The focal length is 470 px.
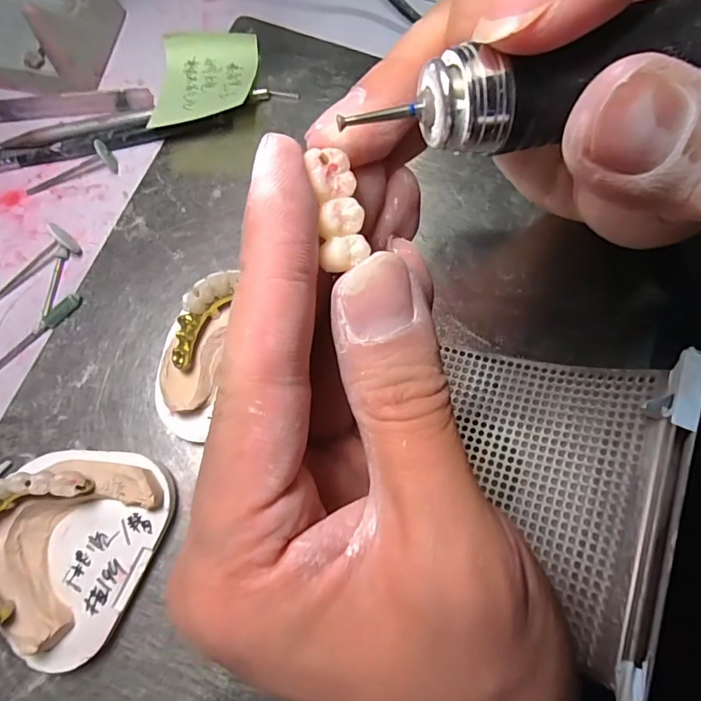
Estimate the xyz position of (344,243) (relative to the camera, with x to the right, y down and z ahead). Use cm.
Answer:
(-0.1, -2.0, 8.9)

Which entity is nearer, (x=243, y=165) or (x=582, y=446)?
(x=582, y=446)

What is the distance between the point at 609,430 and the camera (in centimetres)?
16.4

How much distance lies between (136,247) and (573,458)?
21.8 cm

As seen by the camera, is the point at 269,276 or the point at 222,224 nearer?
the point at 269,276

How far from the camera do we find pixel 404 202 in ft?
0.334

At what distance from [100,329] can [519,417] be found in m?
0.192

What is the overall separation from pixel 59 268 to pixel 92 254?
0.053ft

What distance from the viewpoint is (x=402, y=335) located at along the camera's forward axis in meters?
0.093

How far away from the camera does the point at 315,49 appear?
26.7 cm

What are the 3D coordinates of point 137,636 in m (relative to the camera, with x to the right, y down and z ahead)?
(-0.084, 0.114, 0.188)

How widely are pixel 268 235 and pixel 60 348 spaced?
7.27 inches

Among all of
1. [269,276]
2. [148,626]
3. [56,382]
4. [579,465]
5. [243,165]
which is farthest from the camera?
[243,165]

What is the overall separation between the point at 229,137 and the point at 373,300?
20.6cm

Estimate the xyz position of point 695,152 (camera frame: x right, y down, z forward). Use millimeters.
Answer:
(56, -32, 75)

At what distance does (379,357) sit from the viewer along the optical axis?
0.304ft

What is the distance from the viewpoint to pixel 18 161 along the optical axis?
24.2 centimetres

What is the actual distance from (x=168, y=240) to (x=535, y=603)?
0.716 feet

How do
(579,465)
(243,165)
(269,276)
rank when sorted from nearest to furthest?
(269,276), (579,465), (243,165)

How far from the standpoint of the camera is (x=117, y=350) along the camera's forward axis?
0.218 meters

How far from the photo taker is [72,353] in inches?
8.59

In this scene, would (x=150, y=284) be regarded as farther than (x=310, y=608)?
Yes

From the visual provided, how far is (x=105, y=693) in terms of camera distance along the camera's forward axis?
18.3cm
